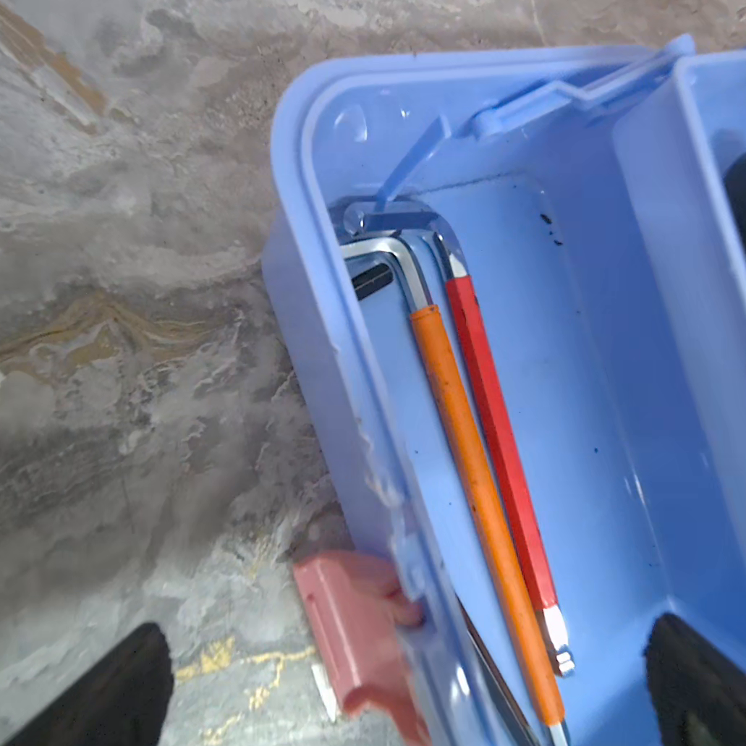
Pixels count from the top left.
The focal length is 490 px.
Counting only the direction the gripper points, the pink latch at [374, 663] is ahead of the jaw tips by 3.4 cm.
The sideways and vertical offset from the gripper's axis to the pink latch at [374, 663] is 0.9 cm left and 5.5 cm down.
